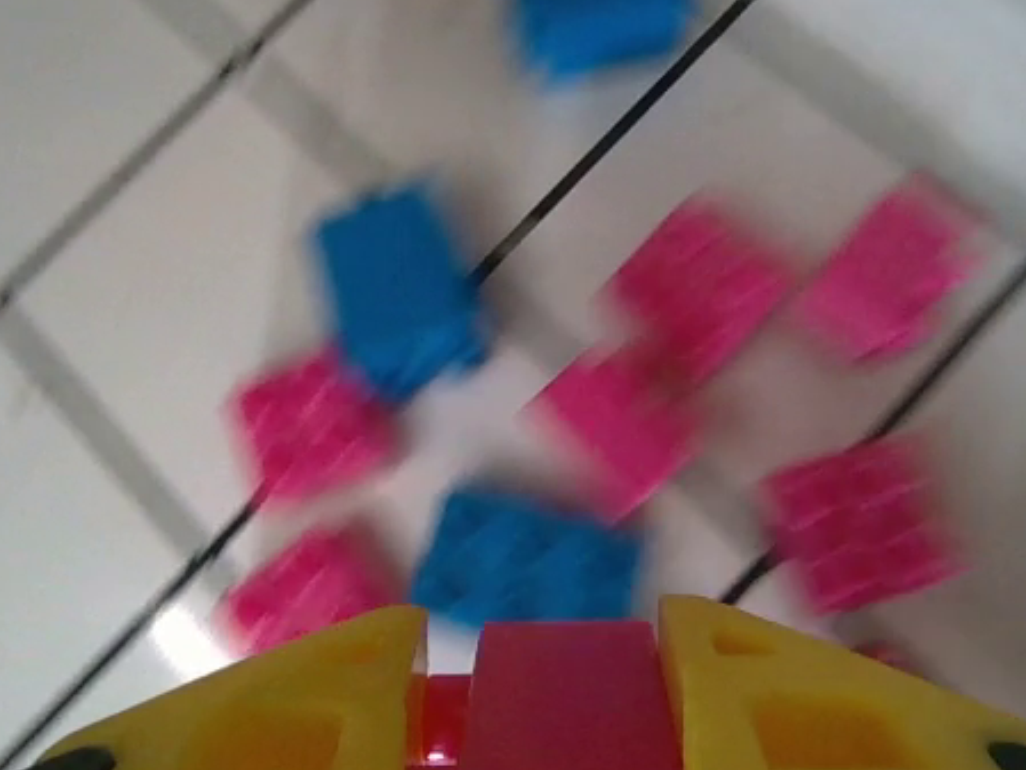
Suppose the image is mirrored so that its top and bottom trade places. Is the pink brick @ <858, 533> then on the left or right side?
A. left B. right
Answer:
B
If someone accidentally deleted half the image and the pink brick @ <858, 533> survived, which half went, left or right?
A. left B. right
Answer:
A
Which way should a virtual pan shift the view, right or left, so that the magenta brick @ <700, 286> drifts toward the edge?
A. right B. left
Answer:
B
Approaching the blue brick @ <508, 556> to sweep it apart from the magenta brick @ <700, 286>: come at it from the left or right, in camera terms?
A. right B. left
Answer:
A
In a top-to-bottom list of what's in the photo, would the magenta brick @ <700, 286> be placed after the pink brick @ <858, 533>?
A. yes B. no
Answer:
B
